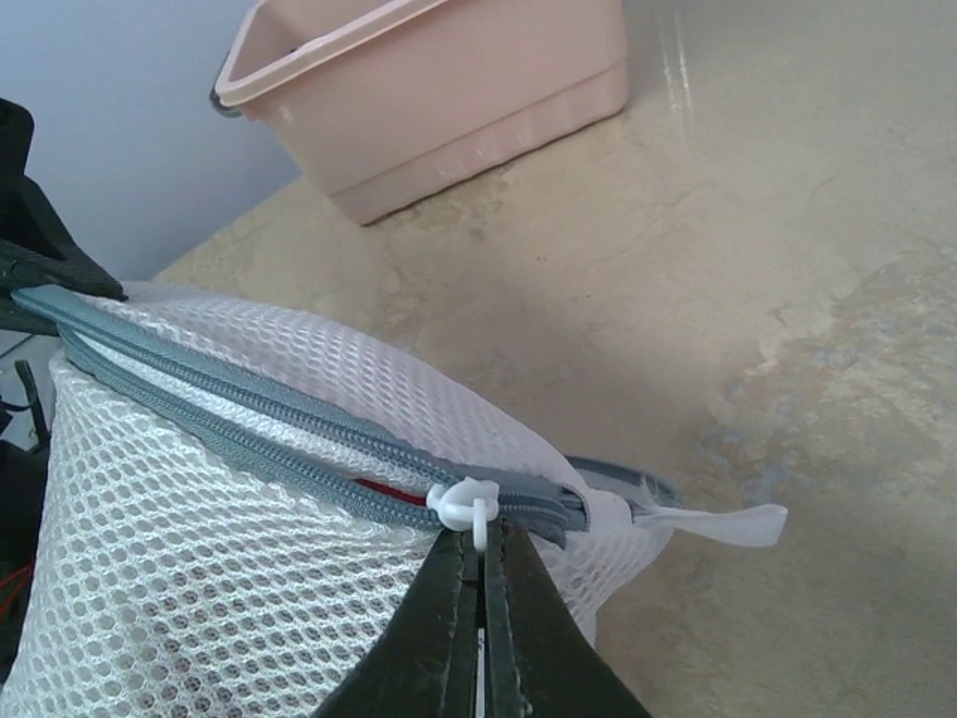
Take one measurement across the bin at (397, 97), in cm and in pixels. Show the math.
True size: about 27.1 cm
Opposite edges: (241, 112), (616, 112)
Apparent size = 616 - 241 = 375 px
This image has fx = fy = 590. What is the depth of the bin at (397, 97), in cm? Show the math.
Depth = focal length * true size / apparent size = 590 * 27.1 / 375 = 42.6 cm
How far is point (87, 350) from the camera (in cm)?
13.5
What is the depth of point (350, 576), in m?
0.115
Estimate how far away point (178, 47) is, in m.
0.536
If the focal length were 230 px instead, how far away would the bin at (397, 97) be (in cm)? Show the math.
Depth = focal length * true size / apparent size = 230 * 27.1 / 375 = 16.6 cm
